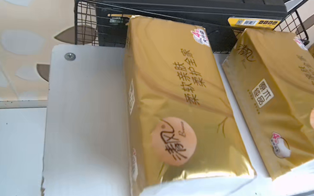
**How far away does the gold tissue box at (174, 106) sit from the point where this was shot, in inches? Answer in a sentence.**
The distance between the camera and the gold tissue box at (174, 106) comes out to 6.3 inches.

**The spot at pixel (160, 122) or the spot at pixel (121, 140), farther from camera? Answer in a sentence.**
Between the spot at pixel (121, 140) and the spot at pixel (160, 122), the one that lies farther from the camera is the spot at pixel (121, 140).

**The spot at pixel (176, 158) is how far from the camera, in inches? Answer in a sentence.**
From where the picture was taken, the spot at pixel (176, 158) is about 5.5 inches away.

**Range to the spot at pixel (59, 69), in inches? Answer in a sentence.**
From the viewpoint of this photo, the spot at pixel (59, 69) is 9.5 inches away.

